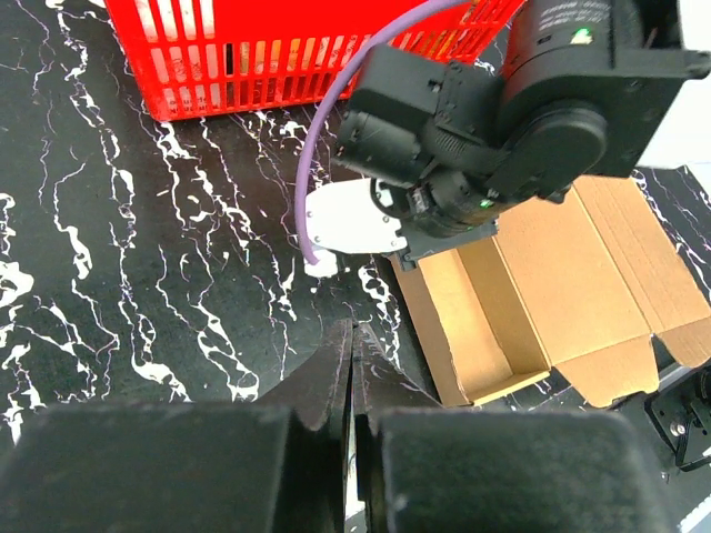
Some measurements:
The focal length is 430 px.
Which object, pixel (487, 298) or pixel (122, 331), has more distance to the camera?
=> pixel (487, 298)
I'm checking: the box at (556, 301) further than 680 millimetres from the camera? Answer yes or no.
=> no
Can you tell me which is farther away, pixel (208, 323) or pixel (460, 170)?
=> pixel (208, 323)
Length of the straight line joining the box at (556, 301) and pixel (227, 106)? (in mm) Number only.
=> 388
What's the camera depth reading for pixel (592, 313)? (in mm) Number only.
=> 403
how far is it pixel (592, 313) to pixel (460, 170)
(in mm) Number only.
=> 255
Can you tell how far pixel (199, 249) is from the camera? (in mm) Number only.
=> 412
Please report the distance between the lens and pixel (227, 106). (in mm) Number only.
=> 455
